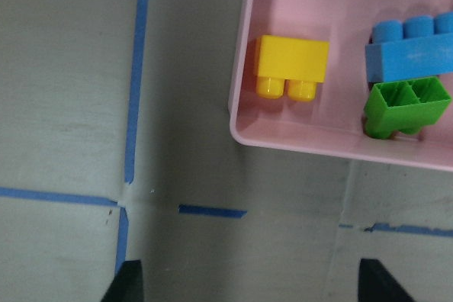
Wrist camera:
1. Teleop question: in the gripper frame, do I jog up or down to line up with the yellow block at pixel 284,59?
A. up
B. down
A.
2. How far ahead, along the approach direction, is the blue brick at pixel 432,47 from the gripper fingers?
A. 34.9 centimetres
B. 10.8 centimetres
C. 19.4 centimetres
C.
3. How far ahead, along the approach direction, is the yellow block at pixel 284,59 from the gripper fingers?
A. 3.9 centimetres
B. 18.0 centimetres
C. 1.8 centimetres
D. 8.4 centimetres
B.
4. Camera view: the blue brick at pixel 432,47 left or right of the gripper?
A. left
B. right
B.
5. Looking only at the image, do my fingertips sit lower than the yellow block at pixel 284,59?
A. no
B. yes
B.
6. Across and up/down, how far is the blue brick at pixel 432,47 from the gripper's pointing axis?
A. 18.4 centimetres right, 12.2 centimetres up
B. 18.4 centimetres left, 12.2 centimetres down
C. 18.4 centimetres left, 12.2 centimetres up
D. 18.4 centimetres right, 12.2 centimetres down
A.
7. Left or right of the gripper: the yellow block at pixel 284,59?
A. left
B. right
B.
